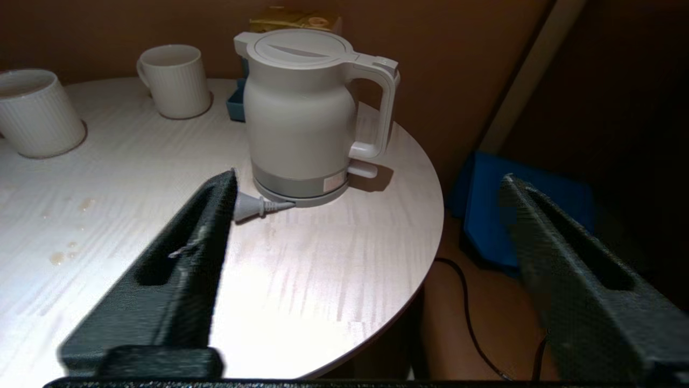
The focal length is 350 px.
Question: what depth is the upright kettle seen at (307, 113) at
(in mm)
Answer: 359 millimeters

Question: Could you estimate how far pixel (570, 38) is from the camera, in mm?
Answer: 629 millimeters

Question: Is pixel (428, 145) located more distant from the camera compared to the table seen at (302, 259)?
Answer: Yes

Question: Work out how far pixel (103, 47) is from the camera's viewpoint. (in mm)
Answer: 665 millimeters

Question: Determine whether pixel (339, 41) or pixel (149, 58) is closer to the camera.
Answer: Pixel (339, 41)

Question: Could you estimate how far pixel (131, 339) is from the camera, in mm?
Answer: 60 millimeters

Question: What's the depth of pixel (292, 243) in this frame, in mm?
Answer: 406 millimeters

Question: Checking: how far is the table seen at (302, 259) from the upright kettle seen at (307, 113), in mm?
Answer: 159 millimeters

